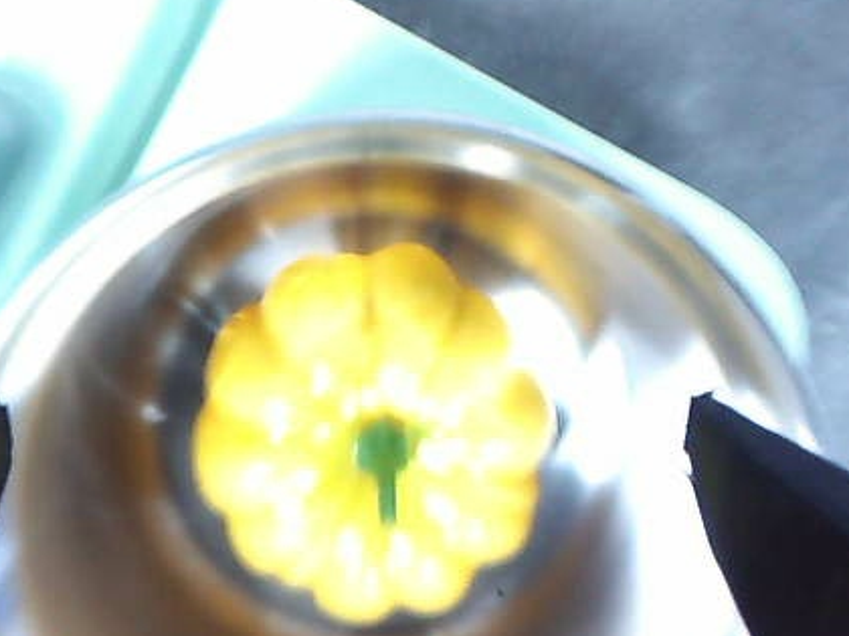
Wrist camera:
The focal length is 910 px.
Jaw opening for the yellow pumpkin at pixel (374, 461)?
approximately 75 mm
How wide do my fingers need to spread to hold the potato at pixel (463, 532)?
I can't tell, because I don't see any potato.
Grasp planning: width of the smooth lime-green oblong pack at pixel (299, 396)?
I can't find the smooth lime-green oblong pack in this picture.
